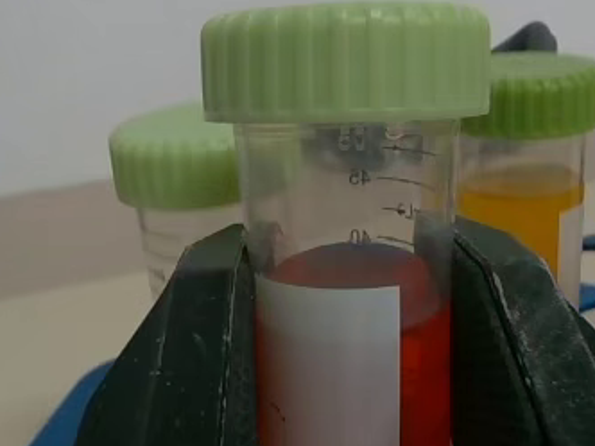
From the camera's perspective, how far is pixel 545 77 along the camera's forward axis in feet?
0.499

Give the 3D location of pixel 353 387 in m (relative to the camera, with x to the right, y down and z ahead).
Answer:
(0.006, 0.018, 0.078)

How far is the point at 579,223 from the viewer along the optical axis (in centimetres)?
16.9

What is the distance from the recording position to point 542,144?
0.517 ft

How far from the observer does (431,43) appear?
71 mm

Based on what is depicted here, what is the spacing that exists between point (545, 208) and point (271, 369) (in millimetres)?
103

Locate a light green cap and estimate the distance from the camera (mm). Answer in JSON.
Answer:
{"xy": [346, 67], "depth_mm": 69}

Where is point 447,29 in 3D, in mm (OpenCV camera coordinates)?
(15, -20, 72)

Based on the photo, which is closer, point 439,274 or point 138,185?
point 439,274

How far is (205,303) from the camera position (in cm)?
7.5

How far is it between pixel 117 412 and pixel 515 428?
3.5 cm

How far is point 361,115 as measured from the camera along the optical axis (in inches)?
2.80

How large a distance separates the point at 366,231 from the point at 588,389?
0.086 feet

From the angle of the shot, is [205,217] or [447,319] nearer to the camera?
[447,319]

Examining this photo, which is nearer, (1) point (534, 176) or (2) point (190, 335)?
(2) point (190, 335)

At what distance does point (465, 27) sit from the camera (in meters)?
0.074

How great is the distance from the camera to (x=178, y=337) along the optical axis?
7.0cm
